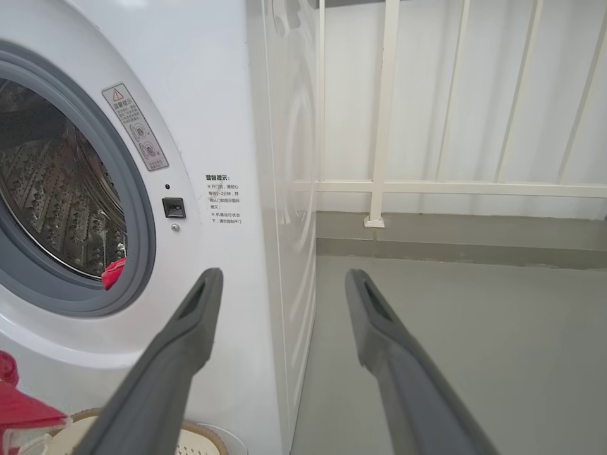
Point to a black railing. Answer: I don't see any black railing in this image.
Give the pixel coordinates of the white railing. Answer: (470, 188)
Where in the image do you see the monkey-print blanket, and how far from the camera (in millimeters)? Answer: I can't see the monkey-print blanket here.
